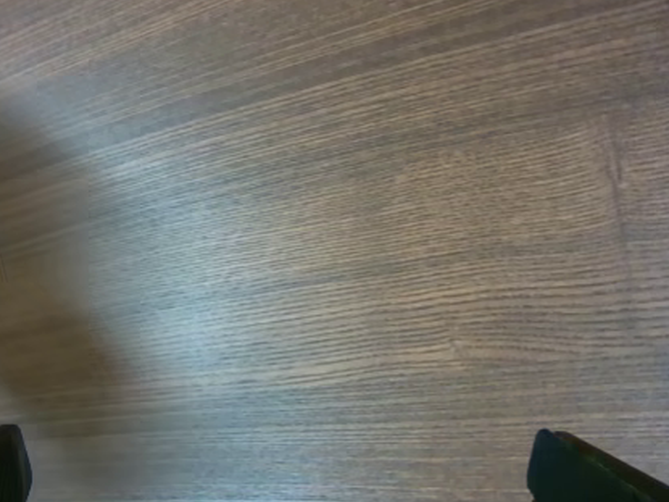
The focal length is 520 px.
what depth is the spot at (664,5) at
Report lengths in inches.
9.2 in
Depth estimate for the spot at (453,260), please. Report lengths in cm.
25.2 cm
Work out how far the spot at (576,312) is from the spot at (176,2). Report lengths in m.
0.263 m
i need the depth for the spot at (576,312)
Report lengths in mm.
238 mm
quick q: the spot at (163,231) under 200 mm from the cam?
no
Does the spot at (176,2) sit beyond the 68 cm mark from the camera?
no
